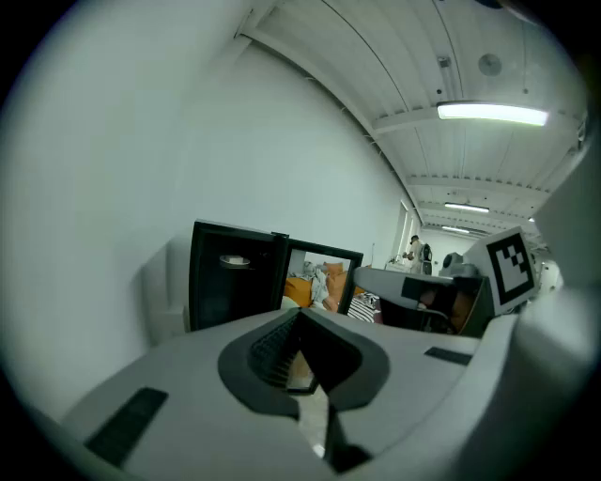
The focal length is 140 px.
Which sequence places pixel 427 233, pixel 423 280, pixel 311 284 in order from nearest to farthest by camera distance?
pixel 423 280, pixel 311 284, pixel 427 233

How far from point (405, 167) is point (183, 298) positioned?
3.815 metres

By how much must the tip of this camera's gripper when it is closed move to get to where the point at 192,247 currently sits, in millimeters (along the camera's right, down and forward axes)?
(-374, -28, 301)

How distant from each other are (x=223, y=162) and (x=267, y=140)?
15.07 inches

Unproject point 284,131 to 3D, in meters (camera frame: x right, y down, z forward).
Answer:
(-0.137, -0.916, 1.016)

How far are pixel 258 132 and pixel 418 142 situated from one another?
2288 mm

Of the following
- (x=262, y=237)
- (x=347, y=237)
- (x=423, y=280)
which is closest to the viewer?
(x=423, y=280)

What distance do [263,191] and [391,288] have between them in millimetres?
1065

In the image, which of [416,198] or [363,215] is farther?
[416,198]

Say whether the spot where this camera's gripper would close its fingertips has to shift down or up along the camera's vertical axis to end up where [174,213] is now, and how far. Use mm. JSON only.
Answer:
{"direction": "up", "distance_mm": 217}

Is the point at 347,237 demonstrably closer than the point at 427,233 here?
Yes

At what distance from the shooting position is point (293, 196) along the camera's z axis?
1.192m

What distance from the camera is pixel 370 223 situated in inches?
81.25

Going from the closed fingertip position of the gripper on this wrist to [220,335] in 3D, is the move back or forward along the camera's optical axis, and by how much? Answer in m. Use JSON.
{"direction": "back", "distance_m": 0.047}

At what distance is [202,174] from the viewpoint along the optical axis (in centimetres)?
75.8

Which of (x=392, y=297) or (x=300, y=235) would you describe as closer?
(x=392, y=297)

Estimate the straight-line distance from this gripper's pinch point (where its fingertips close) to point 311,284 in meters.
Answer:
1.139

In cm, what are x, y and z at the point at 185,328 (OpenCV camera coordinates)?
(-80.7, 62.2, 73.6)

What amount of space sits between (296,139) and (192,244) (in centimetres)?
118.0

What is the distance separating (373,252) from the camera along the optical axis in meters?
2.308

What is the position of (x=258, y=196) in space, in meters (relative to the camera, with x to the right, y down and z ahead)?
(-0.313, -0.324, 1.016)

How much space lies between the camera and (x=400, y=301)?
0.377 ft

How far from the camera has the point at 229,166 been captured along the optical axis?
849 millimetres

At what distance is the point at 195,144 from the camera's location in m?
0.683

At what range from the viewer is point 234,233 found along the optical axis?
0.503 m

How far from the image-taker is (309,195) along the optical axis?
128.9 cm

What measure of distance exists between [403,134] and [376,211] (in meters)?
1.280
